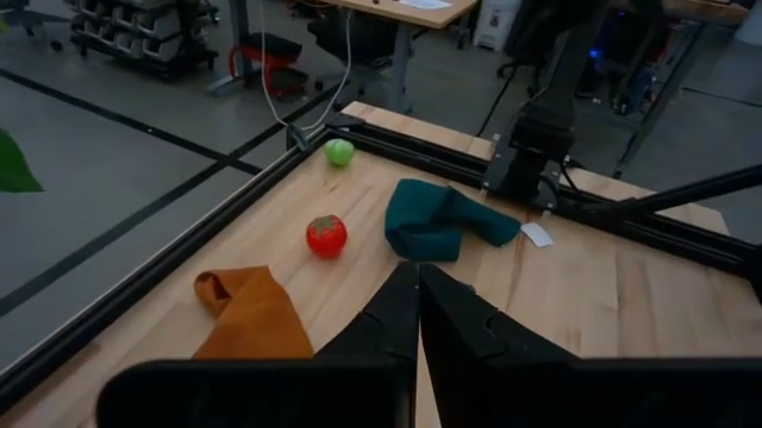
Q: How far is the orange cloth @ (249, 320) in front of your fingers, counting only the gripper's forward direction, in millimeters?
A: Roughly 224 millimeters.
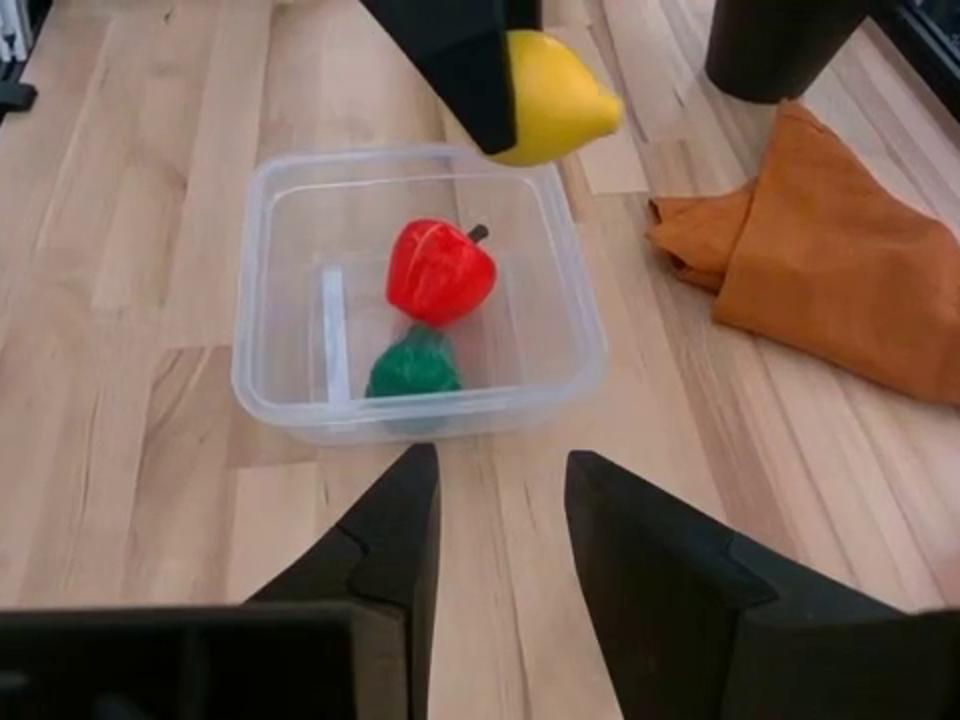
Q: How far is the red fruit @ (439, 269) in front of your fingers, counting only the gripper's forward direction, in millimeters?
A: Roughly 248 millimeters.
